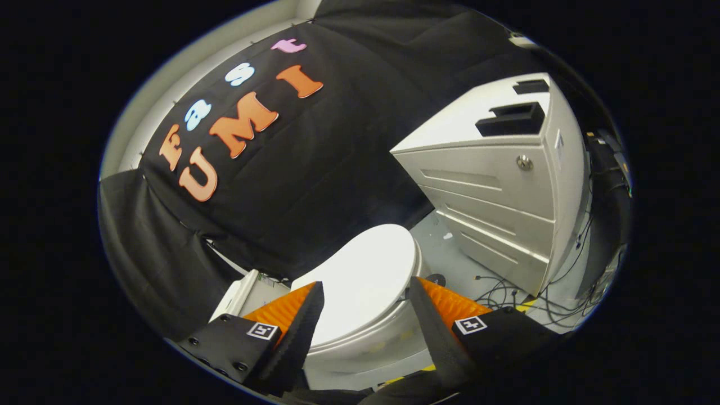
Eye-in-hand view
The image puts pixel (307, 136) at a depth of 92.8 cm.
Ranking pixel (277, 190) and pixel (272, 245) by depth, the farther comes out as pixel (272, 245).
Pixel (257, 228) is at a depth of 110.5 cm.
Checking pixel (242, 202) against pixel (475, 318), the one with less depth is pixel (475, 318).
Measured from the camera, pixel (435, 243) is 97.6 cm away.
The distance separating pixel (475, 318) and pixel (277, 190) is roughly 114.5 cm.
